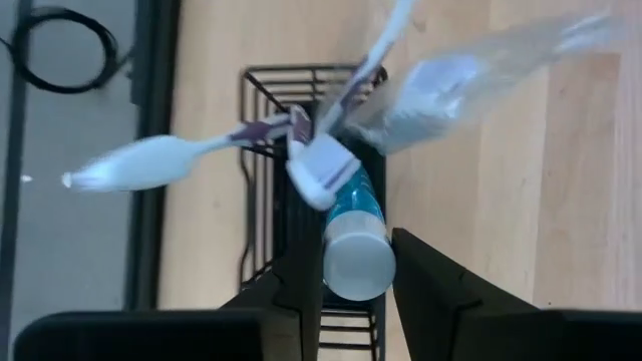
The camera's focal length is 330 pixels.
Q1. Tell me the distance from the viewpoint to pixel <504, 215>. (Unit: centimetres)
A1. about 23.4cm

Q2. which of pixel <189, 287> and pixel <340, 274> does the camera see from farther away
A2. pixel <189, 287>

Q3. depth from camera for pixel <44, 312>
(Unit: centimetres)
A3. about 27.7cm

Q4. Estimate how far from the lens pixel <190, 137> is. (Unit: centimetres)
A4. about 25.8cm

